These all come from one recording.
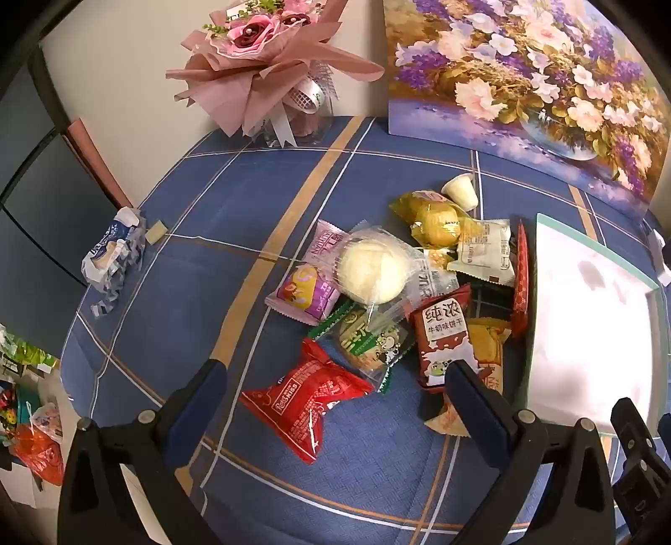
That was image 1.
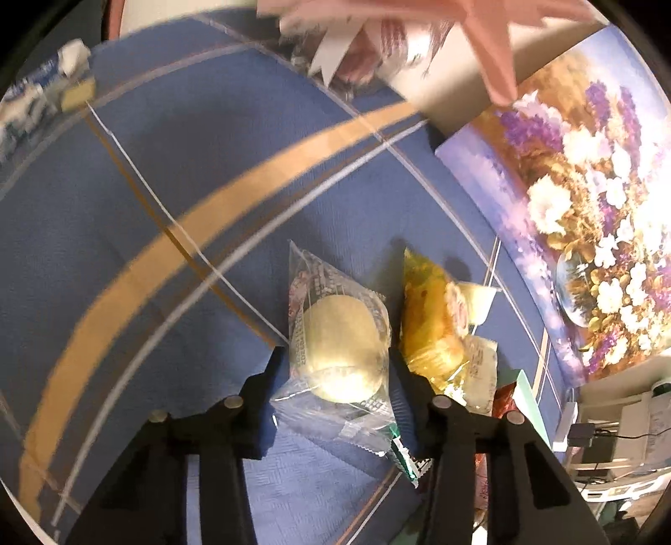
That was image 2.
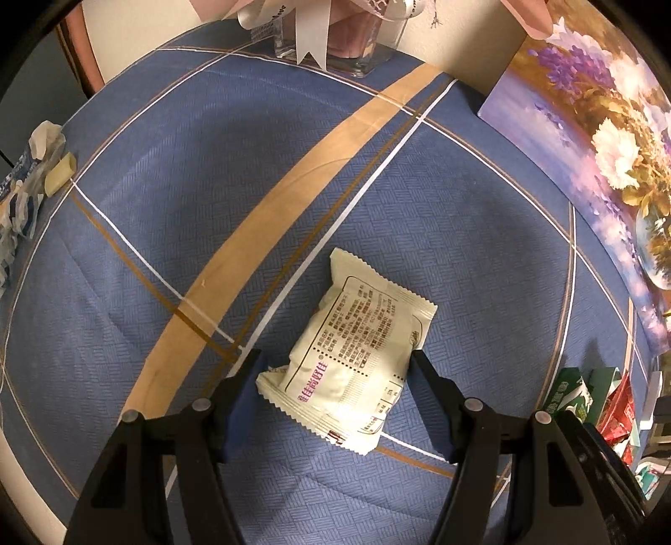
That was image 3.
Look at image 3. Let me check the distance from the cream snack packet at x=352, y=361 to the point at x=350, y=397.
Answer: 0.7 inches
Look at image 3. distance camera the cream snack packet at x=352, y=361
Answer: 4.3 inches
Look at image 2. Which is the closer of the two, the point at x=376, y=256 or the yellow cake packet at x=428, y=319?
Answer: The yellow cake packet at x=428, y=319
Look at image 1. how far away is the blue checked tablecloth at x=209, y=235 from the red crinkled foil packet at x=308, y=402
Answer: 10.9 inches
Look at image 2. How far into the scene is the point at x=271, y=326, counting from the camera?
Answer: 6.1 inches
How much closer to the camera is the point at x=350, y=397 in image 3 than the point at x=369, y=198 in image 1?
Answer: 8.2 inches
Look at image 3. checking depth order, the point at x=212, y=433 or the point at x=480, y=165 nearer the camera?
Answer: The point at x=212, y=433
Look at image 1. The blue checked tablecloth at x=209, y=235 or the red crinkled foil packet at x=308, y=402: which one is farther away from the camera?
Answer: The blue checked tablecloth
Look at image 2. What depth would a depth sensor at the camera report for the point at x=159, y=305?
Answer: 5.0 inches
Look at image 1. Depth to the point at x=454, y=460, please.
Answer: 6.3 inches
